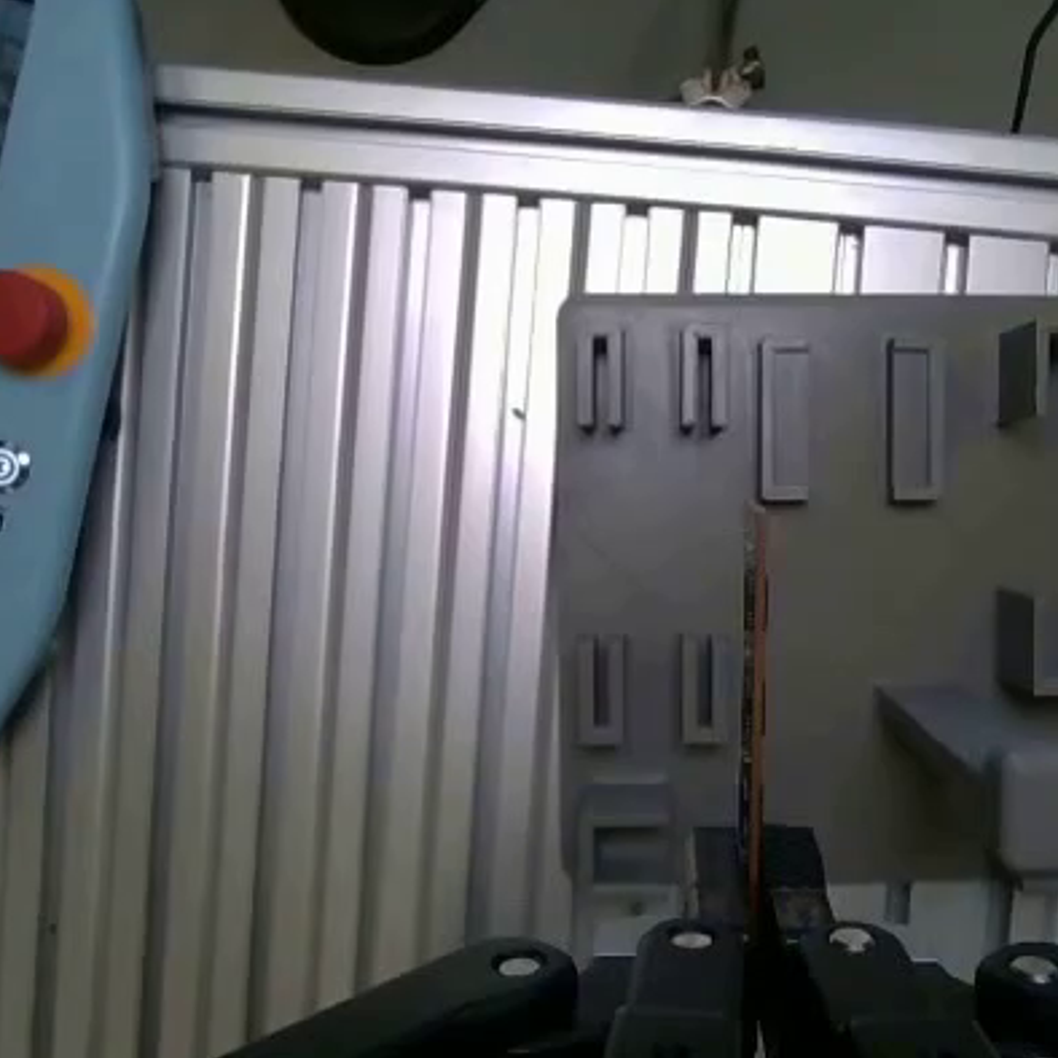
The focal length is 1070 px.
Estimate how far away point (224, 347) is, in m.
0.383
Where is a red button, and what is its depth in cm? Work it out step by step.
Position in the image: (9, 312)
Edge pixels: (14, 272), (14, 369)
Apparent size = 369 − 272 = 97 px
Physical size ≈ 3.0 cm
Depth = focal length × physical size / apparent size = 1070 × 3.0 / 97 = 33.1 cm
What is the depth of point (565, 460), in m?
0.382
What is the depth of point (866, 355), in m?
0.381
